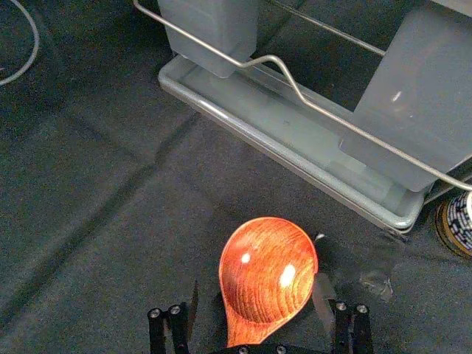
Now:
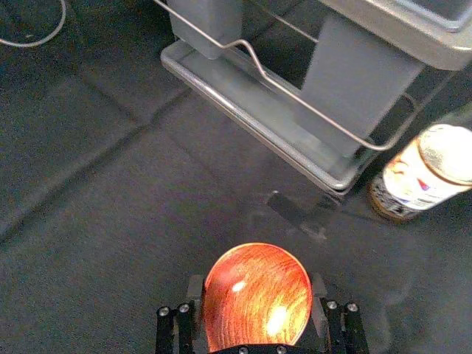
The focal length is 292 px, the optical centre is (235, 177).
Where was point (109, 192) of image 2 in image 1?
[114, 259]
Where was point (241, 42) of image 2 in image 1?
[269, 58]
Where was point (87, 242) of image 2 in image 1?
[93, 329]
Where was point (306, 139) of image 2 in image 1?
[350, 164]
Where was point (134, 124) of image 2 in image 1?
[135, 165]
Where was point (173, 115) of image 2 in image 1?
[181, 149]
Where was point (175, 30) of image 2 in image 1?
[172, 45]
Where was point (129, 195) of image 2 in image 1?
[139, 259]
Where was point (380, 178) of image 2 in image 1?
[458, 211]
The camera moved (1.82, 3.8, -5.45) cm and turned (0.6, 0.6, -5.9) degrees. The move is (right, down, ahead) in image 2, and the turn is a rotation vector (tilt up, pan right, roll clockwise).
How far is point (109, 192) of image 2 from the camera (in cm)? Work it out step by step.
In image 1: (114, 259)
Lens distortion: small
Corrected for the turn = (114, 259) rotated by (-0.6, -0.6, 5.9) degrees = (102, 250)
Parallax in y = 250 - 192 = 58 px
Pixels from centre = 250 - 177 = 73 px
Depth = (focal length · move down - pixels from centre · move ahead) / parallax = (292 · 3.8 - 73 · (-5.45)) / 58 = (1109.6 - (-397.85)) / 58 = 1507.45 / 58 = 26.0 cm
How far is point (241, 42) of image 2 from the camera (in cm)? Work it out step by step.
In image 1: (269, 58)
Lens distortion: small
Corrected for the turn = (269, 58) rotated by (-0.6, -0.6, 5.9) degrees = (278, 66)
Parallax in x = 278 - 241 = 37 px
Pixels from centre = 278 - 235 = 43 px
Depth = (focal length · move right - pixels from centre · move ahead) / parallax = (292 · 1.82 - 43 · (-5.45)) / 37 = (531.44 - (-234.35)) / 37 = 765.79 / 37 = 20.7 cm
